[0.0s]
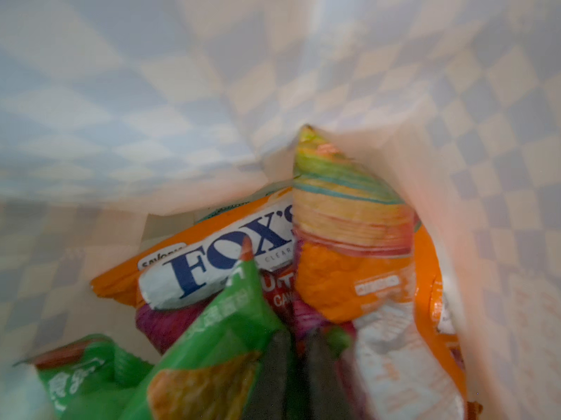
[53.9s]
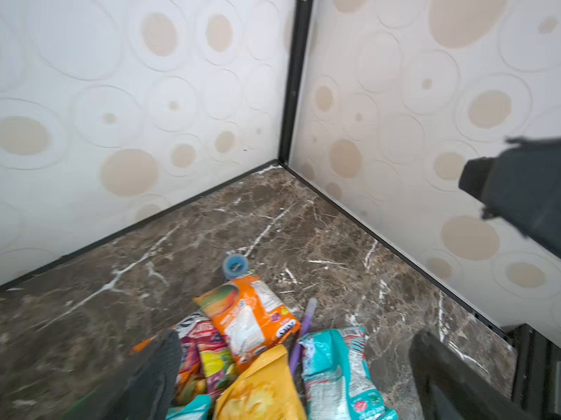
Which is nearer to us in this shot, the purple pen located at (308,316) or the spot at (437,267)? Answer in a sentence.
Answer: The purple pen located at (308,316) is nearer.
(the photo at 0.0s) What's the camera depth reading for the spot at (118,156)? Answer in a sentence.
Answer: It's 7.4 cm away.
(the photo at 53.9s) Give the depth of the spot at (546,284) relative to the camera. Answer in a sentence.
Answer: The spot at (546,284) sits about 41.6 cm away.
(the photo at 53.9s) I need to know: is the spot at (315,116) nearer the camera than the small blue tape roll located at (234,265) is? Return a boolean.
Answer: False
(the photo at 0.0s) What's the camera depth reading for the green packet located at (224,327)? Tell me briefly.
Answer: Approximately 8.6 cm.
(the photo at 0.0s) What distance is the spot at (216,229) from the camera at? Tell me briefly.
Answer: Around 12.7 cm.
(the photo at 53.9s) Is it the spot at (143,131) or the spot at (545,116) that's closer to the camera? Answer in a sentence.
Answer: It's the spot at (545,116).
